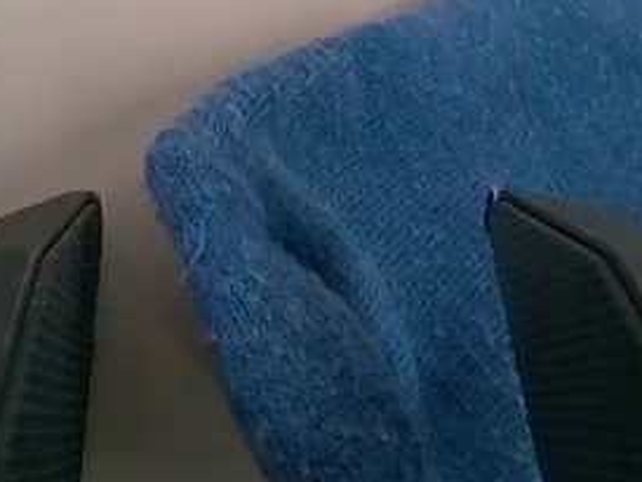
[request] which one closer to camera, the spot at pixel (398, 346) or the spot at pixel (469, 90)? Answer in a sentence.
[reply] Of the spot at pixel (398, 346) and the spot at pixel (469, 90), the lower depth value goes to the spot at pixel (398, 346).
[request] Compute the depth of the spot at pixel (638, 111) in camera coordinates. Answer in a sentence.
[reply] The distance from the camera to the spot at pixel (638, 111) is 18.6 centimetres.
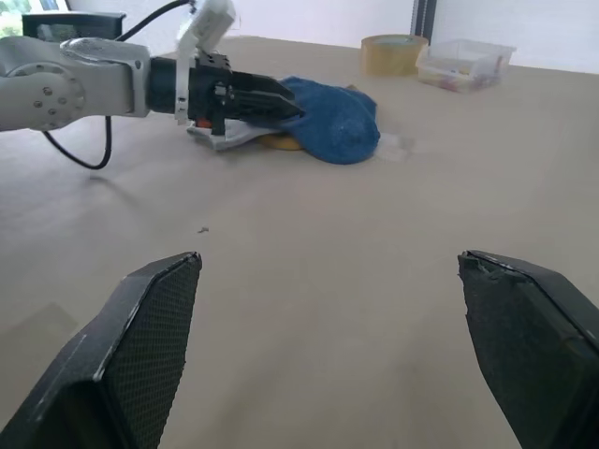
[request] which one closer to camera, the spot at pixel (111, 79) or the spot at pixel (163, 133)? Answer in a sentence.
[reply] Of the spot at pixel (111, 79) and the spot at pixel (163, 133), the lower depth value goes to the spot at pixel (111, 79).
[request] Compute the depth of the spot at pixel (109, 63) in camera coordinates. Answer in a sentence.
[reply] The distance from the camera to the spot at pixel (109, 63) is 31.1 centimetres.
